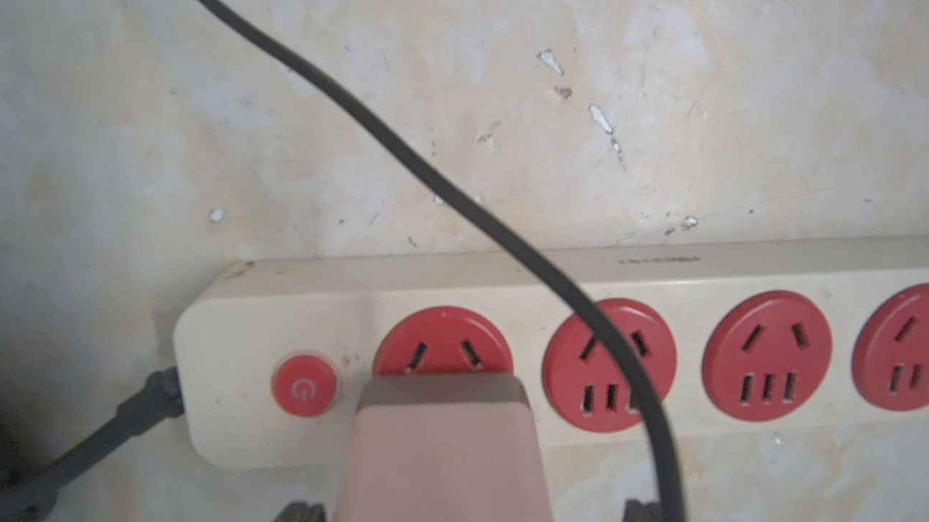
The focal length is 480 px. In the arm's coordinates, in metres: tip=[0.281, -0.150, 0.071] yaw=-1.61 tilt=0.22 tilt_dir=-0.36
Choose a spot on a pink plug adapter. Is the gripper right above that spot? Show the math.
Pink plug adapter: pixel (441, 518)
Going straight down, the gripper lands at: (458, 513)
Error right in the image ≈ -0.003 m
Error up in the image ≈ 0.012 m
Image right, in the arm's axes = (cos(yaw), sin(yaw)) = (cos(-1.61), sin(-1.61)) = (-0.039, -0.999)
Image up, in the arm's axes = (-sin(yaw), cos(yaw)) = (0.999, -0.039)
Move = error right · image right + error up · image up = -0.003 · (-0.039, -0.999) + 0.012 · (0.999, -0.039) = (0.012, 0.003) m
Goal = tip + move = (0.281, -0.150) + (0.012, 0.003) = (0.293, -0.147) m
Length of the move = √(0.012² + 0.003²) = 0.012 m
Lined up (within 0.02 m)? 0.012 < 0.02, so yes
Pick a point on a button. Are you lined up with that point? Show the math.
Button: pixel (306, 380)
Going straight down, the gripper lands at: (458, 513)
Error right in the image ≈ -0.035 m
Error up in the image ≈ 0.011 m
Image right, in the arm's axes = (cos(yaw), sin(yaw)) = (cos(-1.61), sin(-1.61)) = (-0.039, -0.999)
Image up, in the arm's axes = (-sin(yaw), cos(yaw)) = (0.999, -0.039)
Move = error right · image right + error up · image up = -0.035 · (-0.039, -0.999) + 0.011 · (0.999, -0.039) = (0.012, 0.035) m
Goal = tip + move = (0.281, -0.150) + (0.012, 0.035) = (0.293, -0.115) m
Length of the move = √(0.012² + 0.035²) = 0.037 m
Lined up (within 0.02 m)? 0.037 ≥ 0.02, so no
